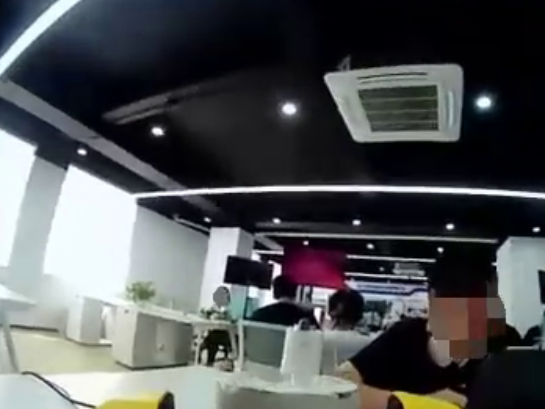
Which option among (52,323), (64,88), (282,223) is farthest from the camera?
(282,223)

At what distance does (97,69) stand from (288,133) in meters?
2.217

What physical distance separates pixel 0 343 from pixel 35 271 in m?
2.031

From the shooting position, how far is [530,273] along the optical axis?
13.412 ft

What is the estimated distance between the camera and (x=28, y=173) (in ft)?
12.834

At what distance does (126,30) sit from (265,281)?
3.194 m

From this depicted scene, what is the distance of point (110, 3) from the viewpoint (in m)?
2.078

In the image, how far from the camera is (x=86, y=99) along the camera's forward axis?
3366mm

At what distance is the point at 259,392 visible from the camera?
0.096 metres

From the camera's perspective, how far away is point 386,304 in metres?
5.378

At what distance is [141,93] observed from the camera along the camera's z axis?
3251 millimetres

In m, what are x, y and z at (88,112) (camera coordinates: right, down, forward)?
(-2.304, -1.237, 3.613)

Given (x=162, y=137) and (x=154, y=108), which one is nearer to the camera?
(x=154, y=108)

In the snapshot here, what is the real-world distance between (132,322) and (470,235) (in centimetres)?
577.4

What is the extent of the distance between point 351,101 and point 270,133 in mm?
1380

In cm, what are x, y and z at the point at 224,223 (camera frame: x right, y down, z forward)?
(-96.8, 37.3, 667.9)

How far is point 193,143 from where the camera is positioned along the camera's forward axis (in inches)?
165.16

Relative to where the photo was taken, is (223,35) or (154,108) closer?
(223,35)

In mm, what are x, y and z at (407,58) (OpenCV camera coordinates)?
(1010, -1139, 2199)

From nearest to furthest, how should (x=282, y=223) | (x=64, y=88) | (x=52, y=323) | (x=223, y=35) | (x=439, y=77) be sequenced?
(x=439, y=77), (x=223, y=35), (x=64, y=88), (x=52, y=323), (x=282, y=223)

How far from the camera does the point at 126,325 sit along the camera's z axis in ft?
11.499

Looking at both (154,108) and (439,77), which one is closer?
(439,77)

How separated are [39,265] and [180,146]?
273.2cm
